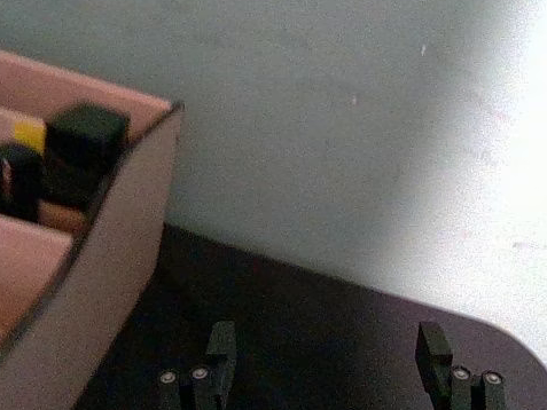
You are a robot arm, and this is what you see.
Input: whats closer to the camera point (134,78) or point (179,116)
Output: Point (179,116)
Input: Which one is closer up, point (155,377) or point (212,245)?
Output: Point (155,377)
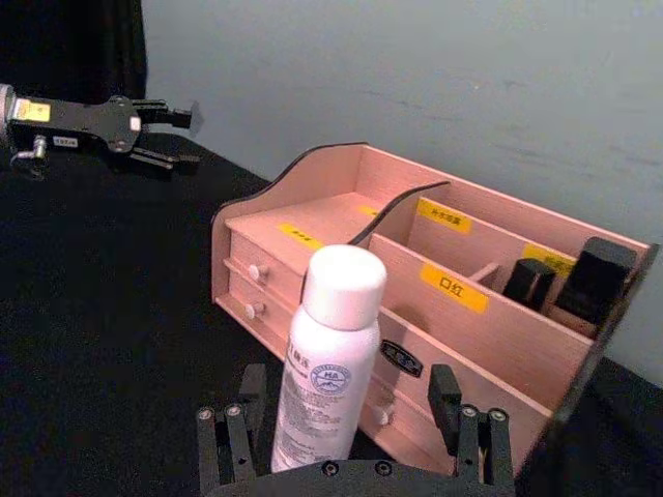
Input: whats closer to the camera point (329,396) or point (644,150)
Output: Point (329,396)
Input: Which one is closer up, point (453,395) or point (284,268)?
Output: Point (453,395)
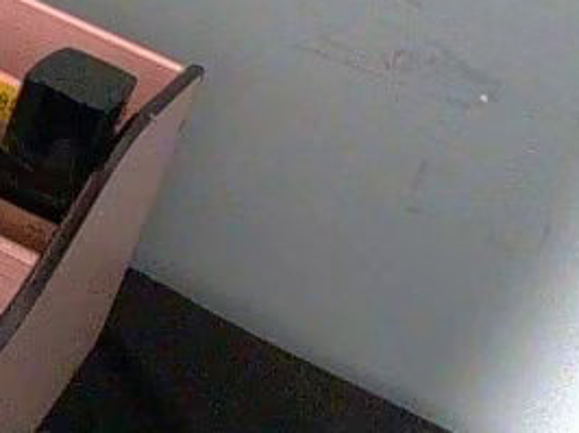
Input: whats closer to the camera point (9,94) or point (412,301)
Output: Point (9,94)
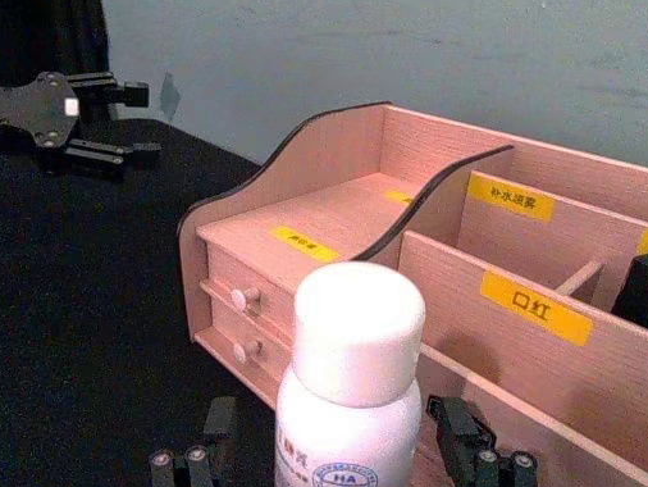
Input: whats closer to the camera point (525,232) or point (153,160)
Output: Point (525,232)
